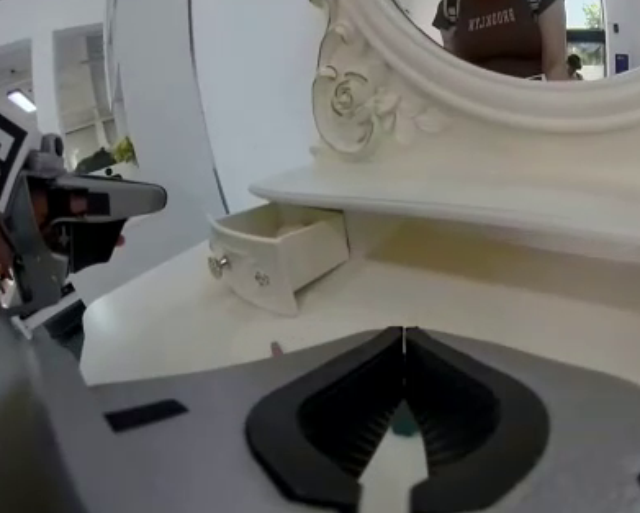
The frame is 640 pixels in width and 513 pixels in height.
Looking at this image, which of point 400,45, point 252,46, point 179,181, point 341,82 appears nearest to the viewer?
point 400,45

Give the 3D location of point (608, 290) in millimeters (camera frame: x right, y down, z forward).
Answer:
(249, 49, 127)

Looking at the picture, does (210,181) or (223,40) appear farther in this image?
(210,181)

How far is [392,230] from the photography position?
31.3 centimetres

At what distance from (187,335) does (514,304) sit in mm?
306

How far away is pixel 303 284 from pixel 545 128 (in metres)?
0.282

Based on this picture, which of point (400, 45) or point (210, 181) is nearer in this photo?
point (400, 45)

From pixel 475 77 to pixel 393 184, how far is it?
138mm

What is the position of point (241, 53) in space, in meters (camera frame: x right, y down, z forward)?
(-0.230, -0.474, 0.501)

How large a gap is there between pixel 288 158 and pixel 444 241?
40.3 cm

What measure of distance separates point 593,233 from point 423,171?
0.657ft

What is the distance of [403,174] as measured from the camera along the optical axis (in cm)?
26.3

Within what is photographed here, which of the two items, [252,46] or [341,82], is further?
[252,46]

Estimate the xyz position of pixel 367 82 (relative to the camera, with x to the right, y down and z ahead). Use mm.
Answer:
(47, -213, 255)

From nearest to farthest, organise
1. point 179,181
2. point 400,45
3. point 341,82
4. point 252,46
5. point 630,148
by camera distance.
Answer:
point 630,148, point 400,45, point 341,82, point 252,46, point 179,181

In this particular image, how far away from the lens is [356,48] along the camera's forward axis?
24.6 centimetres

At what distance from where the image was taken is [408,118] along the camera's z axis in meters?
0.249

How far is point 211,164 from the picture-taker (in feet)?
2.867

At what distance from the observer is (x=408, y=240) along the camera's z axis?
0.300 m

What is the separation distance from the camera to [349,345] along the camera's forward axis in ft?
0.326

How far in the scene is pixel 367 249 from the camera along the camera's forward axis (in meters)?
0.292

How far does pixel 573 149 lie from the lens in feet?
0.437

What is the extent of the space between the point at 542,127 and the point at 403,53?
16.9 centimetres
